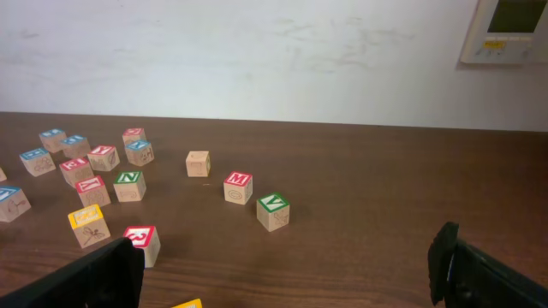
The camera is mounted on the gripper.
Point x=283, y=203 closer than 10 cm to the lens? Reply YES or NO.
NO

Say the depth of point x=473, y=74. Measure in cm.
approximately 55.8 cm

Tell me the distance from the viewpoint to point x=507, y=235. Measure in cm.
approximately 33.4 cm

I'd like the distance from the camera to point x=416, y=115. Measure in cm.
approximately 60.7 cm

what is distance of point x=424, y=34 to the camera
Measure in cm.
approximately 53.0 cm

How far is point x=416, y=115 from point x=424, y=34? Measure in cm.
approximately 16.6 cm

